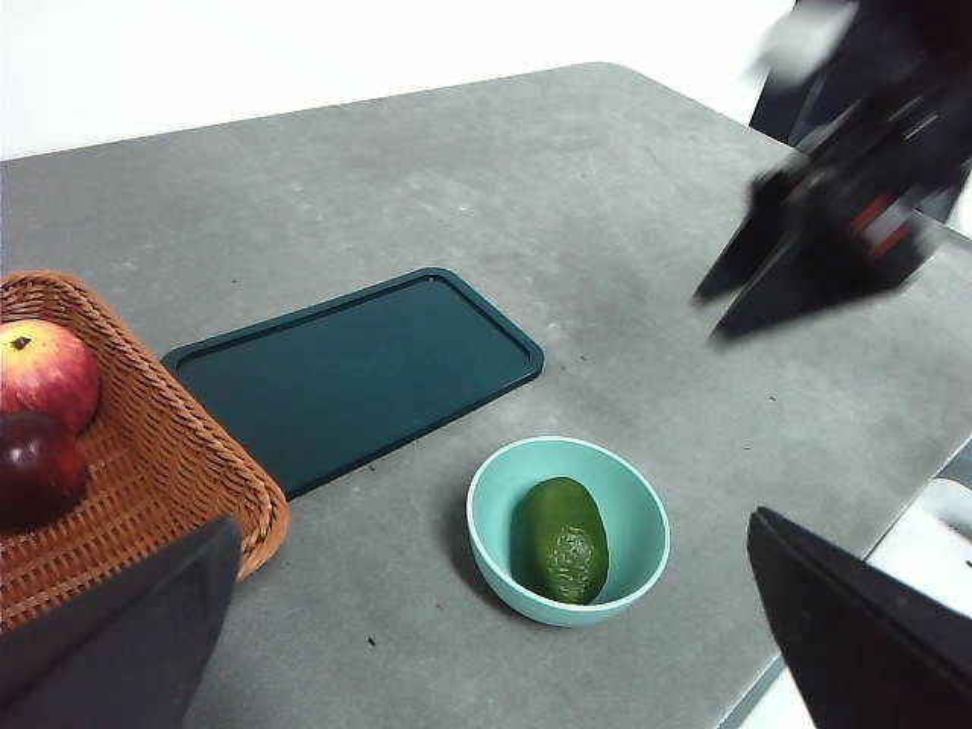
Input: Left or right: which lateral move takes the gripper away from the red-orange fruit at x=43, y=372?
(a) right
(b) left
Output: (a) right
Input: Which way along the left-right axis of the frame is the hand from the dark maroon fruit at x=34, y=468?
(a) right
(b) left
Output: (a) right
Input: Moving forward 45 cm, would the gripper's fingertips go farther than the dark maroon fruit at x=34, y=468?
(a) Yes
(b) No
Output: (a) Yes
